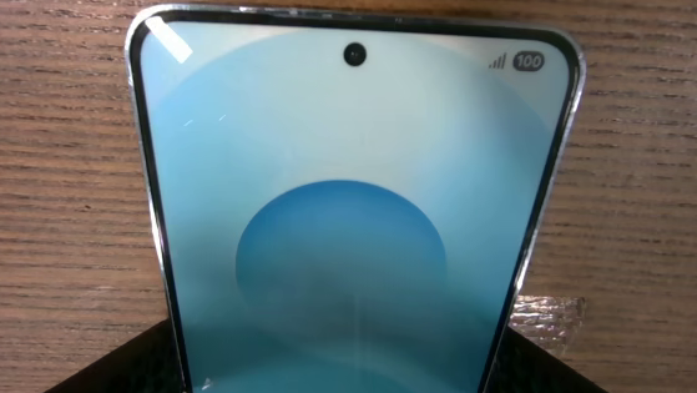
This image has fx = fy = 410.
What's the z-distance of the spot at pixel (153, 3) from the camera?
Answer: About 67 mm.
What's the z-distance of the spot at pixel (458, 333) from the camera?
Answer: About 82 mm.
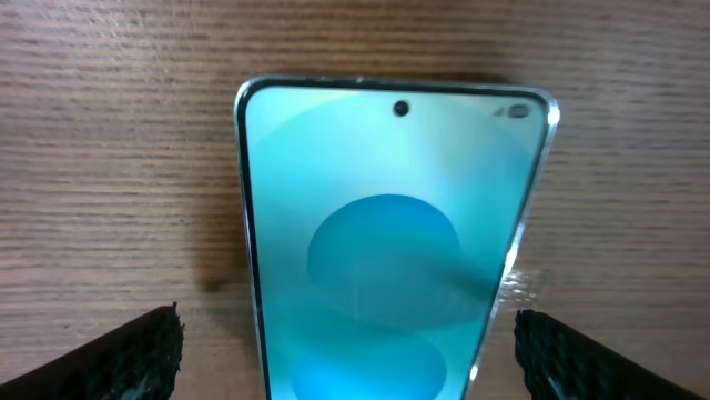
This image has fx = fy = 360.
What's the z-distance of the spot at pixel (70, 309) from the camera?
Answer: About 107 mm.
What's the z-distance of the spot at pixel (557, 48) from the camera?
Answer: About 85 mm.
